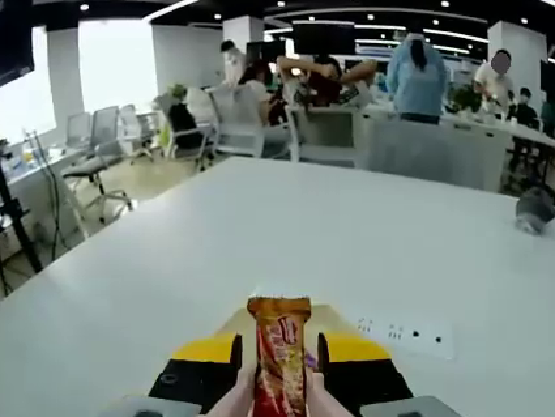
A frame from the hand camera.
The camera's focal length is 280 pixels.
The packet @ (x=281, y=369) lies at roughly 9 cm from the camera.
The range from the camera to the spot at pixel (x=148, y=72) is 458 cm.
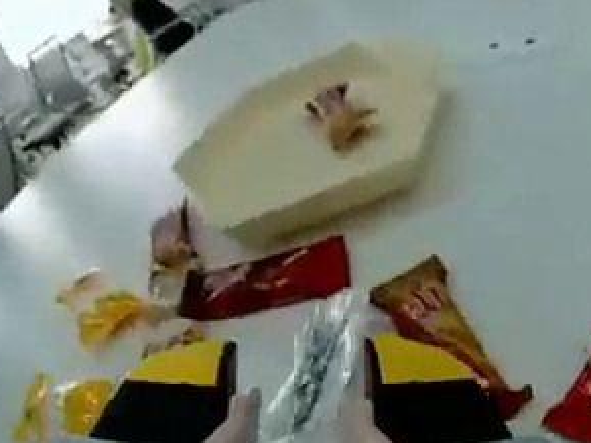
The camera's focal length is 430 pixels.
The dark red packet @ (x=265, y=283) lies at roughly 23 cm from the camera.
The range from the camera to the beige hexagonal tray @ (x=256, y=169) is 32 cm.
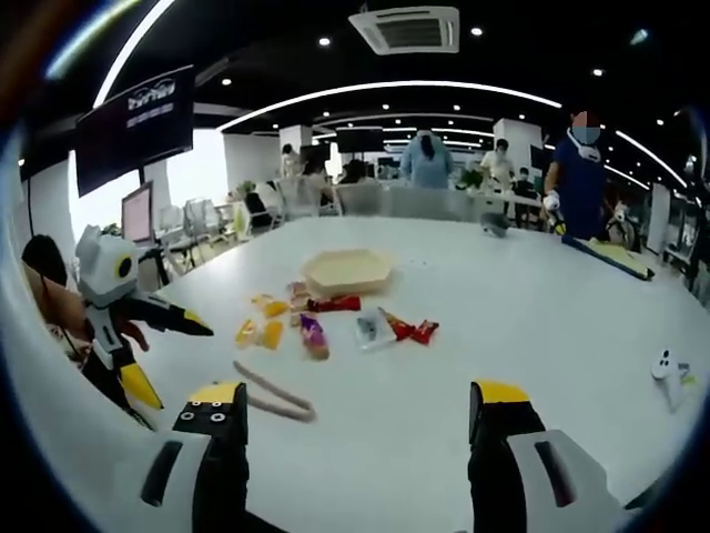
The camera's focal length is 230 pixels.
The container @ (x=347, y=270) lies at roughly 55 cm from the camera.
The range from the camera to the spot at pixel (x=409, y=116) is 484 cm.
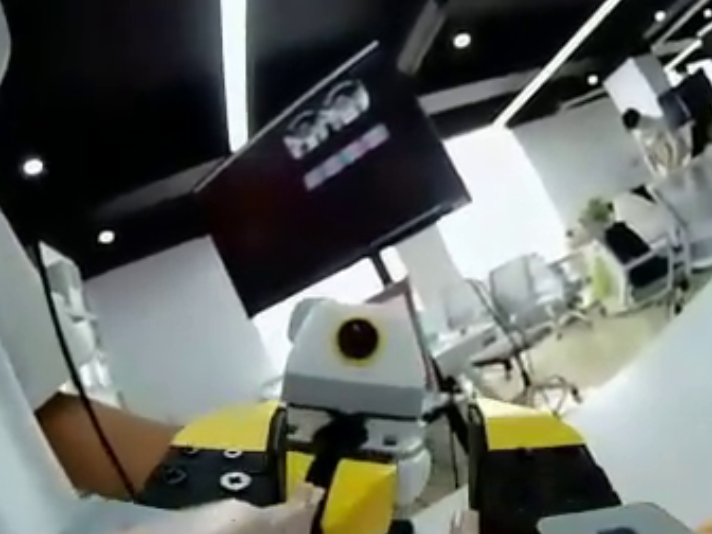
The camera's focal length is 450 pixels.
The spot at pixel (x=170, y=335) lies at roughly 413 cm from the camera.
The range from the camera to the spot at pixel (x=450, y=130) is 520 cm.
